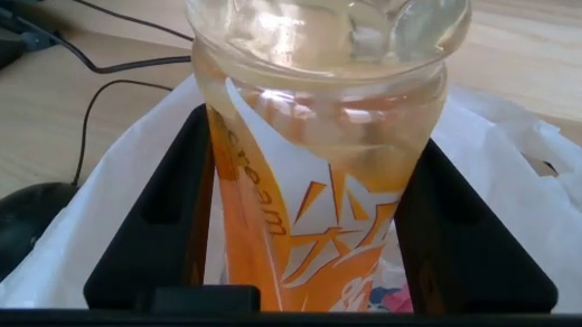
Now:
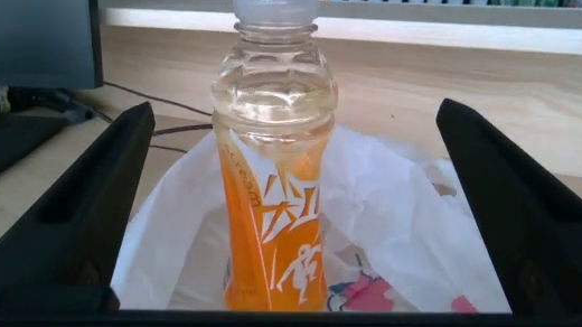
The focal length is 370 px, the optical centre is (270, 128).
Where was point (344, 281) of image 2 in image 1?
[384, 286]
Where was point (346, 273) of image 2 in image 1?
[387, 275]
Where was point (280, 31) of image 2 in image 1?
out of view
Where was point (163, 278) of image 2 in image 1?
hidden
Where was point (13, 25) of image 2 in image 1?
out of view
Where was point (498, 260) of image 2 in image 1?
on the gripper
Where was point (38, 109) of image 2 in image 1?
out of view
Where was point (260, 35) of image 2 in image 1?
out of view
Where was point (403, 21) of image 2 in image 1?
out of view
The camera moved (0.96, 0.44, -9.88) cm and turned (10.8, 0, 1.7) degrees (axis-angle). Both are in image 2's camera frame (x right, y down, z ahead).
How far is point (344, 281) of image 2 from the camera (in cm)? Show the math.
In image 1: (384, 286)
Lens distortion: small
With the camera's turn undone = (384, 286) rotated by (-10.8, 0, -1.7) degrees = (402, 373)
Disparity in y = 373 - 281 = 92 px
Pixels from centre = 373 - 128 = 245 px
Depth = (focal length · move down - pixels from centre · move ahead) / disparity = (370 · 0.44 - 245 · (-9.88)) / 92 = (162.8 - (-2420.6)) / 92 = 2583.4 / 92 = 28.1 cm
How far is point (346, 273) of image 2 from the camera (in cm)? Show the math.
In image 1: (387, 275)
Lens distortion: small
With the camera's turn undone = (387, 275) rotated by (-10.8, 0, -1.7) degrees = (405, 359)
Disparity in y = 359 - 273 = 86 px
Pixels from centre = 359 - 128 = 231 px
Depth = (focal length · move down - pixels from centre · move ahead) / disparity = (370 · 0.44 - 231 · (-9.88)) / 86 = (162.8 - (-2282.28)) / 86 = 2445.08 / 86 = 28.4 cm
